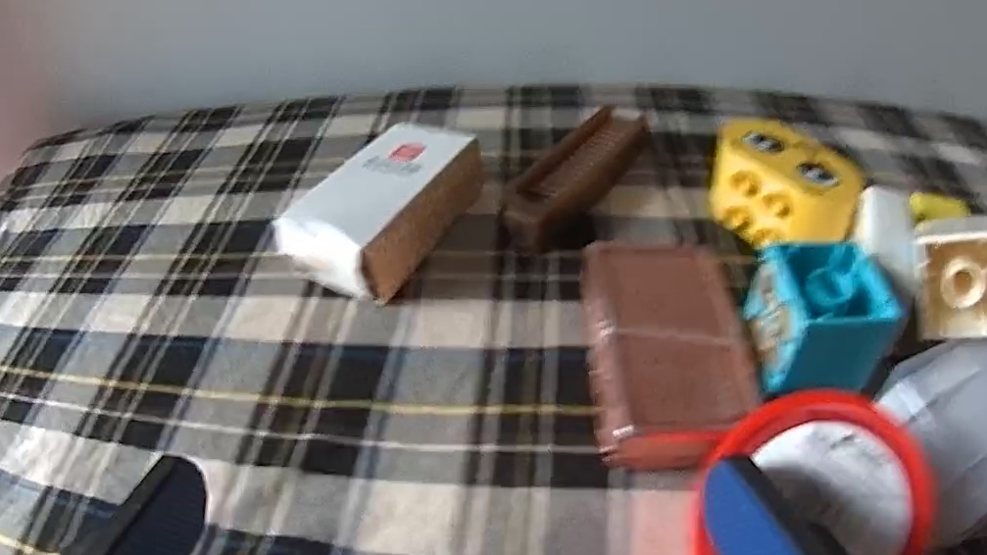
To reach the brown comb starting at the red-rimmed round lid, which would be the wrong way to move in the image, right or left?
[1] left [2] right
2
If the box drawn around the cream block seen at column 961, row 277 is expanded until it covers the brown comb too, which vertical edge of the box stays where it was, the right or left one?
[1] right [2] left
1
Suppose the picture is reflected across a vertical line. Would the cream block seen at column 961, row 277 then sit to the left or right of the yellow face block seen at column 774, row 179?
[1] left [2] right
1
